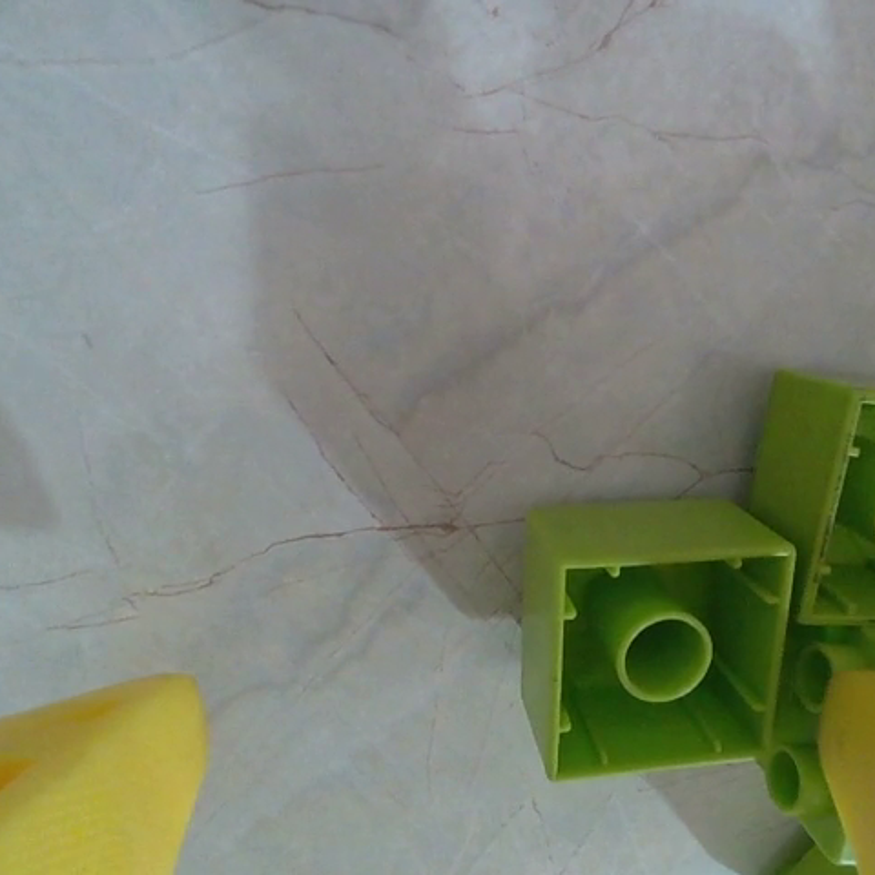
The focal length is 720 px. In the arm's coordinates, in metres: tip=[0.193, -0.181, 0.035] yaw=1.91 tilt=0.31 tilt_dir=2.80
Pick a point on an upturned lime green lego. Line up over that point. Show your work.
Upturned lime green lego: at (658, 633)
Going straight down, the gripper lands at: (484, 636)
Error right in the picture ≈ 0.021 m
Error up in the picture ≈ 0.006 m
Picture right, in the arm's axes = (cos(yaw), sin(yaw)) = (cos(1.91), sin(1.91)) = (-0.333, 0.943)
Picture up, in the arm's axes = (-sin(yaw), cos(yaw)) = (-0.943, -0.333)
Move = error right * picture right + error up * picture up = 0.021 * (-0.333, 0.943) + 0.006 * (-0.943, -0.333) = (-0.013, 0.018) m
New position = tip + move = (0.193, -0.181) + (-0.013, 0.018) = (0.180, -0.163) m
Length of the move = sqrt((-0.013)^2 + 0.018^2) = 0.022 m
Already lined up (within 0.02 m)? 0.022 >= 0.02, so no
